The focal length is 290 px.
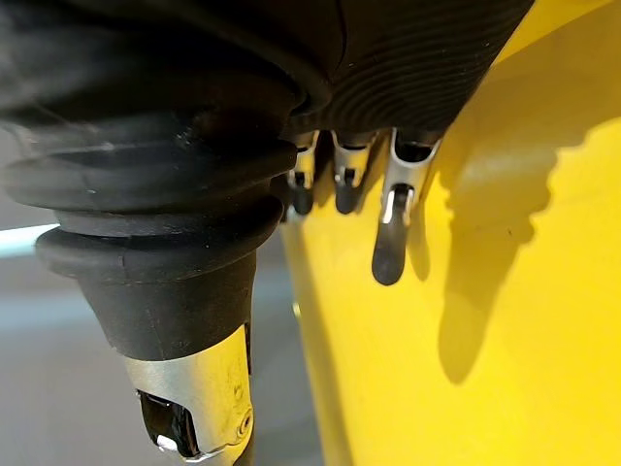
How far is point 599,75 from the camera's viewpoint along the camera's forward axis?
8.7cm

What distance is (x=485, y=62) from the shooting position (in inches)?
2.74

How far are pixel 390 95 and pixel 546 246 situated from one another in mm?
86

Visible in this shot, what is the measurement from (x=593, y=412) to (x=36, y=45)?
0.562ft

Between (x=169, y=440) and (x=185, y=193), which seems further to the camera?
(x=169, y=440)

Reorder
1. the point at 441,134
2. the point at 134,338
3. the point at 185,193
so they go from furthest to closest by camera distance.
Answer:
the point at 441,134 > the point at 134,338 > the point at 185,193

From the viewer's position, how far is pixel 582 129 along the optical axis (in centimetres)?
9.4

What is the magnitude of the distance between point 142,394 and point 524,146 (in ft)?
0.521

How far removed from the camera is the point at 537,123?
10.8 centimetres

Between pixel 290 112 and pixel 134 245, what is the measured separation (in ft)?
0.143

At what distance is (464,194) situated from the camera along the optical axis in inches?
5.78

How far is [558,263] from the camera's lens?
0.107m

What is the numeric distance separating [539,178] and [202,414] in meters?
0.144

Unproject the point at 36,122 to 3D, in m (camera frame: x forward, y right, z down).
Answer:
(0.046, -0.042, -0.019)

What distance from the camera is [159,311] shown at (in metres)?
0.070

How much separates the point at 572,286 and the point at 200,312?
0.407ft

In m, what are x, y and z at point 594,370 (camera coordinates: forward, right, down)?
(0.099, 0.100, 0.043)

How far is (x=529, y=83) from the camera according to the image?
0.358 ft

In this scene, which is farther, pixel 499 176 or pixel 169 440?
pixel 499 176

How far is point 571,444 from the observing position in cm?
10.7

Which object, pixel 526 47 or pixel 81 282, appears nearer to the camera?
pixel 81 282

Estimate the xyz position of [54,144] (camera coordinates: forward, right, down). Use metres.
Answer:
(0.048, -0.041, -0.017)

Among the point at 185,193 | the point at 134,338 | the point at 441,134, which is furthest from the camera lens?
the point at 441,134
